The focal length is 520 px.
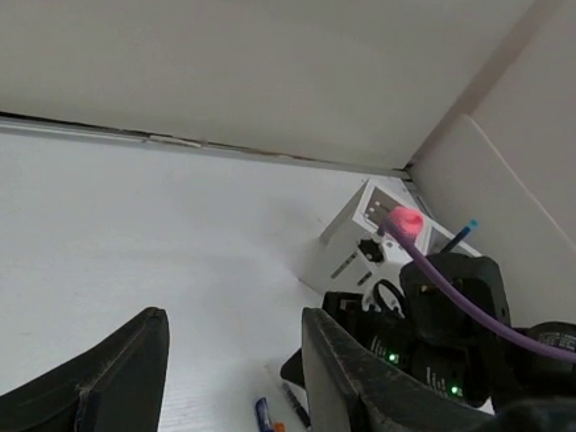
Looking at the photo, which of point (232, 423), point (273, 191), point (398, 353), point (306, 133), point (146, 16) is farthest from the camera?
point (306, 133)

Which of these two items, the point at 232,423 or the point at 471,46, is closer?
the point at 232,423

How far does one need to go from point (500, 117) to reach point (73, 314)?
785mm

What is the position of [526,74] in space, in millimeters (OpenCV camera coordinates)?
(398, -235, 908)

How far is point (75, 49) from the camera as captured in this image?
61.4cm

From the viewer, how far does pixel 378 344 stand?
45.4cm

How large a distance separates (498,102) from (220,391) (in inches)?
28.48

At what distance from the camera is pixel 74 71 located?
0.635 m

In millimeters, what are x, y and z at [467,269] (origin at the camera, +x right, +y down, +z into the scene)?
(131, 40, 385)

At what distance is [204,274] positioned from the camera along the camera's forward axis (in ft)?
1.999

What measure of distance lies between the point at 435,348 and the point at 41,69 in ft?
1.772

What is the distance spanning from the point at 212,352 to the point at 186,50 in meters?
0.387

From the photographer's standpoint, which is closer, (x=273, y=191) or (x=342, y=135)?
(x=273, y=191)

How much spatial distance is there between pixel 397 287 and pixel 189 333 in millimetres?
225

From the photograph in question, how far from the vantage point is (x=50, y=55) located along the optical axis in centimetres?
60.7

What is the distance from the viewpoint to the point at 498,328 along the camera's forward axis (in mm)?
371

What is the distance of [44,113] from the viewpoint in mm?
657

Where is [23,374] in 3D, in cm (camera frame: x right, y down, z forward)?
(-23.2, 13.8, 42.5)

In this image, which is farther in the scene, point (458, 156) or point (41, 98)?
point (458, 156)

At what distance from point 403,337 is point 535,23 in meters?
0.687

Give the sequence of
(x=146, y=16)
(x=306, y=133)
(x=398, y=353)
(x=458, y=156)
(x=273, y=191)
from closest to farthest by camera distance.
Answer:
(x=398, y=353), (x=146, y=16), (x=273, y=191), (x=306, y=133), (x=458, y=156)

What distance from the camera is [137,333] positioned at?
0.373ft

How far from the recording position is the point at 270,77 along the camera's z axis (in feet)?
2.515
